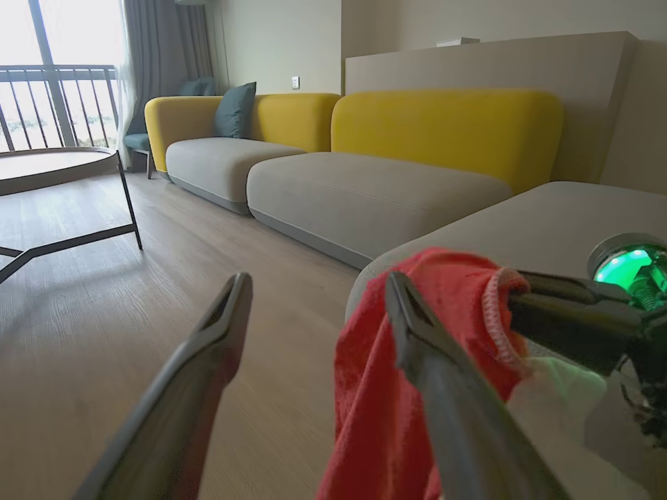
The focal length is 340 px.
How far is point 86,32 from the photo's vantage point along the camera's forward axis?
2699 millimetres

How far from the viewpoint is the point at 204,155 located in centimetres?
196.8

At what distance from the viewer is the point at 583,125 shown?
1260 mm

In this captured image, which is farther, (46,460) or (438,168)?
(438,168)

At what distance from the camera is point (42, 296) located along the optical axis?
1.184 meters

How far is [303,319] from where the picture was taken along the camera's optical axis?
1048 millimetres

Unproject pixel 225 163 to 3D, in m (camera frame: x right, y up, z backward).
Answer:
(-0.582, 0.466, -1.799)

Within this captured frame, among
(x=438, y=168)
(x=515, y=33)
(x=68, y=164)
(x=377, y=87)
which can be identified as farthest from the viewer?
(x=377, y=87)

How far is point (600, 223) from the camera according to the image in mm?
772

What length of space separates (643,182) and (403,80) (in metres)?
1.185

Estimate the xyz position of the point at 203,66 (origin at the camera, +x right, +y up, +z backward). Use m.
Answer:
(-1.260, 1.787, -3.194)

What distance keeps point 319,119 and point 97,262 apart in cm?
135.0

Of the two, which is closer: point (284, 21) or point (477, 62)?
point (477, 62)

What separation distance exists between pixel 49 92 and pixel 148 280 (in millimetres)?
2584

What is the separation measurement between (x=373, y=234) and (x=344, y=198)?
0.170 meters

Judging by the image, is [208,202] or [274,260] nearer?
[274,260]

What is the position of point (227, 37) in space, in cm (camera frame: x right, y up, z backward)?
(-95.7, 192.2, -295.4)

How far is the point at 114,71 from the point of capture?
9.620 feet

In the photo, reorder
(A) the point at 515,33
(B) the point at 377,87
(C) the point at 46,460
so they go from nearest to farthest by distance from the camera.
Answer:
(C) the point at 46,460, (A) the point at 515,33, (B) the point at 377,87

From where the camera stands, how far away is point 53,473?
0.629 m

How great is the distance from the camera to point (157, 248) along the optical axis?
154.4cm

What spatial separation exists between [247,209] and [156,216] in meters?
0.559

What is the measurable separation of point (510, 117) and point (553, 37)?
391 mm
